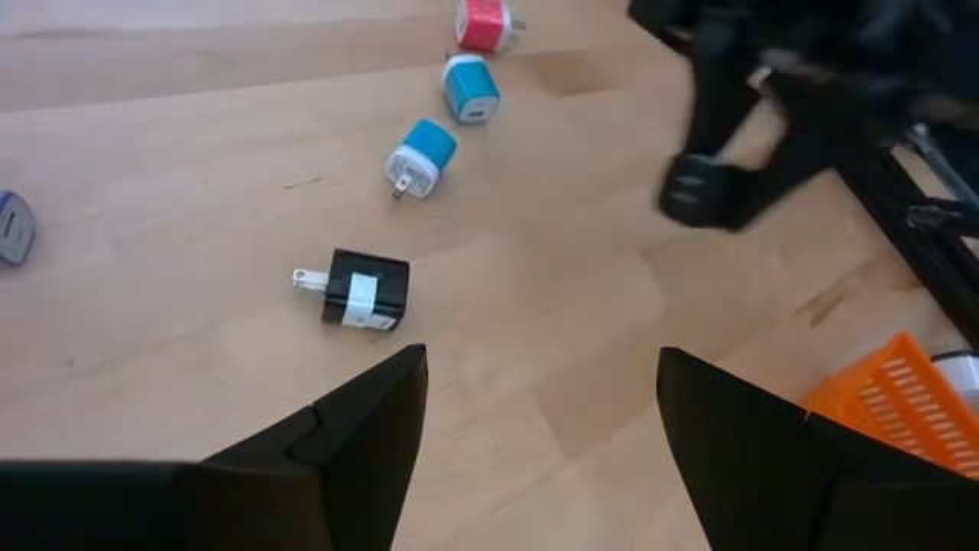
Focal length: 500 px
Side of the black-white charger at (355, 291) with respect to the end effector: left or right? left
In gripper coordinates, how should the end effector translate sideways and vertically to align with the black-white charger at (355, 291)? 7.7cm to the left, then 3.1cm down
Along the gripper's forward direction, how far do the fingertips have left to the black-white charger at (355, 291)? 12.7cm
